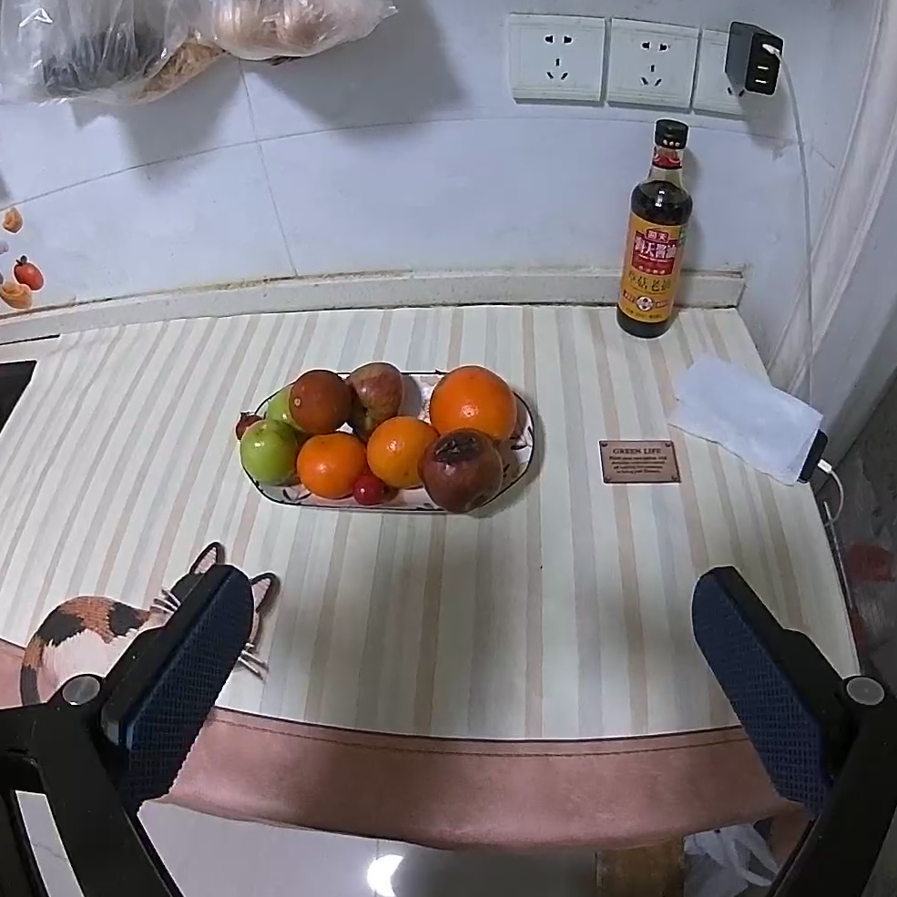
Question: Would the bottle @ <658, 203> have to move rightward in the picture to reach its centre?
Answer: no

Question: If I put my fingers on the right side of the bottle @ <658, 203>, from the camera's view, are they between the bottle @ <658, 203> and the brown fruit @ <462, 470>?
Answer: no

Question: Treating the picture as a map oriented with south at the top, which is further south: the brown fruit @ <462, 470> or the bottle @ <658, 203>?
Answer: the bottle

